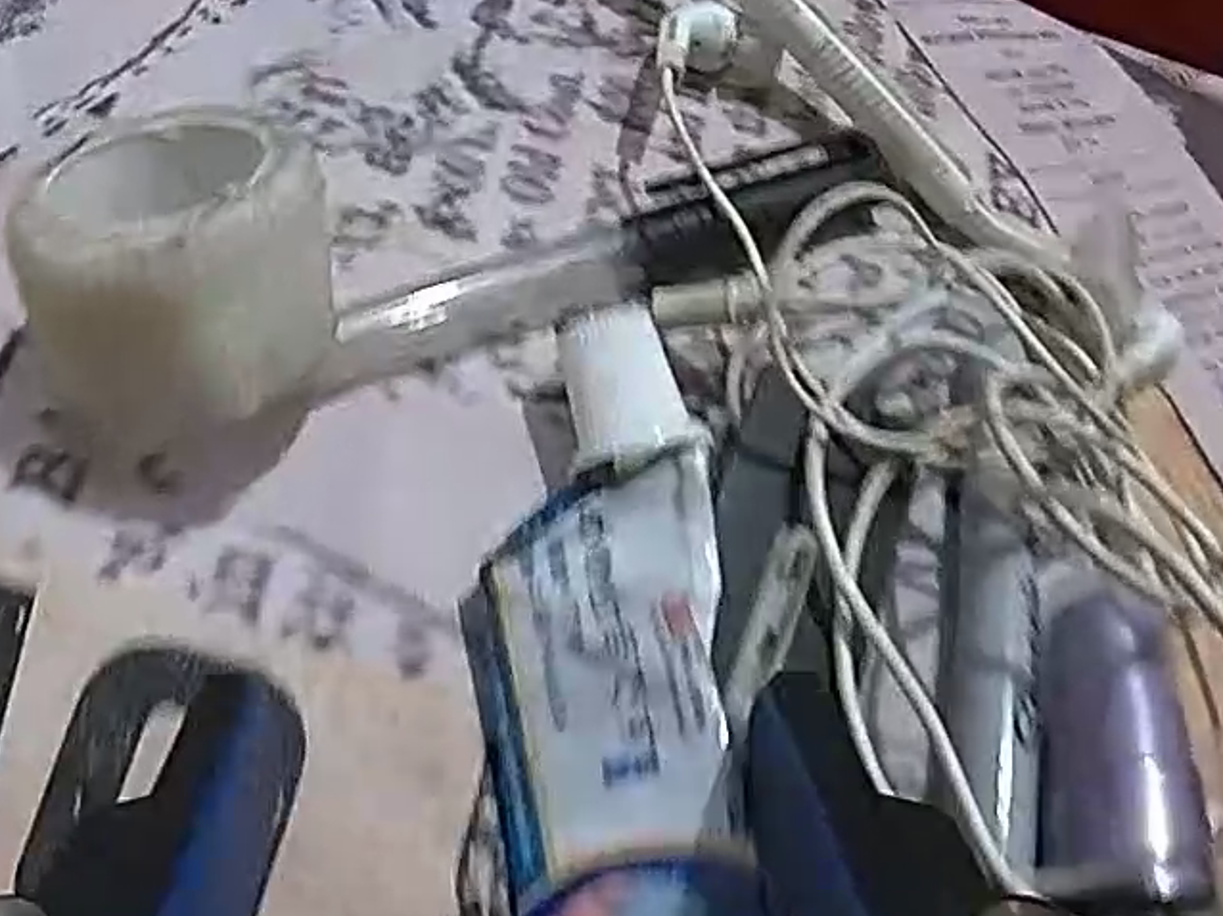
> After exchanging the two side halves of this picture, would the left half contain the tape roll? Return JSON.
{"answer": "no"}
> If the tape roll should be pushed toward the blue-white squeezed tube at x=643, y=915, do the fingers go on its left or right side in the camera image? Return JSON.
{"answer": "left"}
